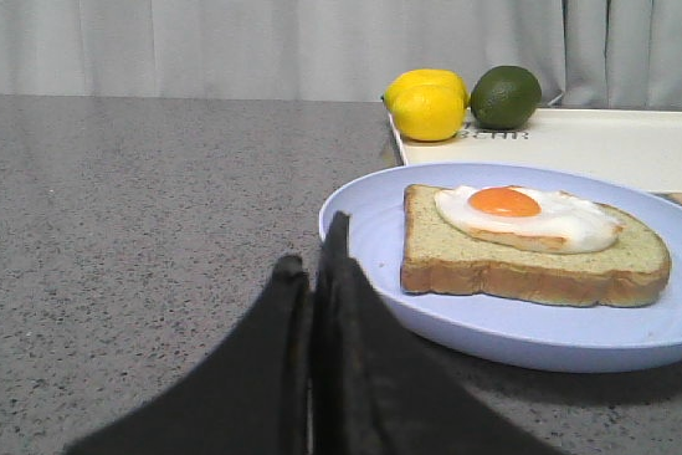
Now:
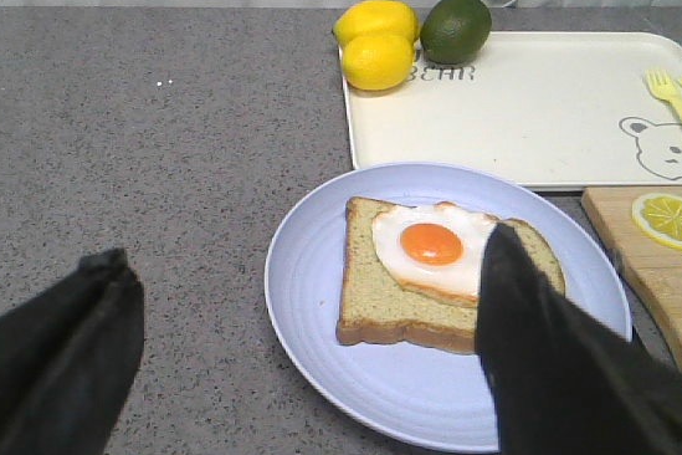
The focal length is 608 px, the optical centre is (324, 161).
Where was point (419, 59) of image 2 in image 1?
[470, 126]
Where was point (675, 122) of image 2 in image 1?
out of view
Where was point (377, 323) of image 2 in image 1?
[448, 262]
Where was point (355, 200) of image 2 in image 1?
[415, 186]
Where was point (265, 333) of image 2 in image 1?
hidden
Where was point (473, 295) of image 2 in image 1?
[559, 236]
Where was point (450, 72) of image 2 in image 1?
[503, 134]
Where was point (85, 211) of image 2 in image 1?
[127, 205]
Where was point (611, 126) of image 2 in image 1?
out of view
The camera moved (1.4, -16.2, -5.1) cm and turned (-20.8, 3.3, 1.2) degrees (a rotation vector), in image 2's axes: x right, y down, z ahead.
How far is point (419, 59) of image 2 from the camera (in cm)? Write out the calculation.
Same point in image 1: (470, 126)
Lens distortion: small
Without the rotation = (470, 126) rotated by (20.8, -3.3, -1.2) degrees = (442, -112)
Disparity in y = -112 − 59 = -171 px
Pixels from centre = -112 − 161 = -273 px
Depth = (focal length × move down − pixels from centre × move ahead) / disparity = (608 × (-16.2) − (-273) × (-5.1)) / (-171) = (-9849.6 − 1392.3) / (-171) = -11241.9 / (-171) = 65.7 cm
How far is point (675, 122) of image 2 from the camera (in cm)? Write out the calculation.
Same point in image 1: out of view, so can't triangulate
Depth ≈ 57.5 cm
